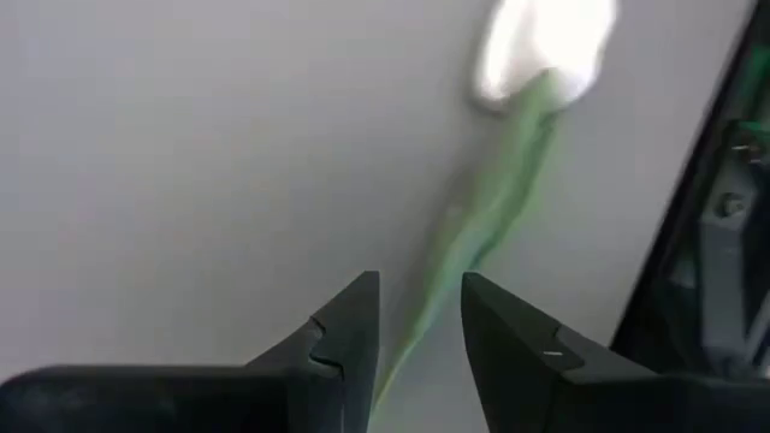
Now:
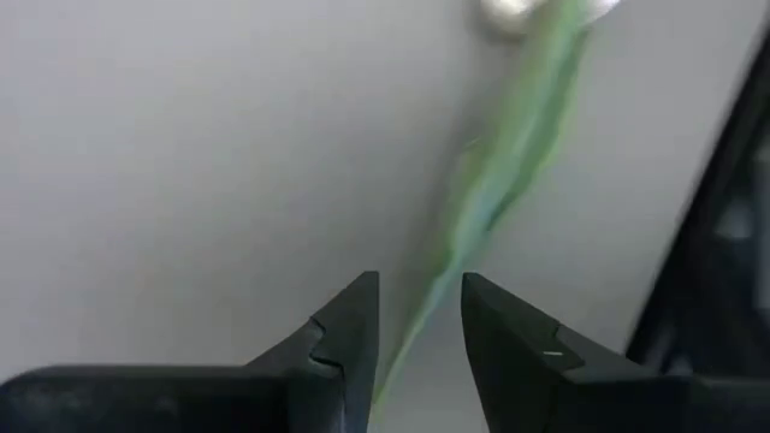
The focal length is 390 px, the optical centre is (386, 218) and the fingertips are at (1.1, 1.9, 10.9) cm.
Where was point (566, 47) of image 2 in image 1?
[534, 131]
